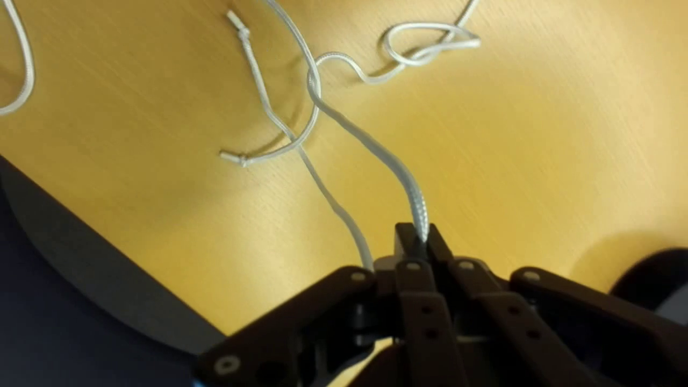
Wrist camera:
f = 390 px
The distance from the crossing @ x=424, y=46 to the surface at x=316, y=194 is nineteen centimetres.
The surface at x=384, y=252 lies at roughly forty-seven centimetres from the camera.
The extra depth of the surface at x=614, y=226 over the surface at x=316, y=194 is eight centimetres.
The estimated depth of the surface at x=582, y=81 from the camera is forty-five centimetres.
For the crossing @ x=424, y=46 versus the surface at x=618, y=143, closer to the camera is the crossing @ x=424, y=46.
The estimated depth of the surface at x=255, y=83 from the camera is thirty-nine centimetres.
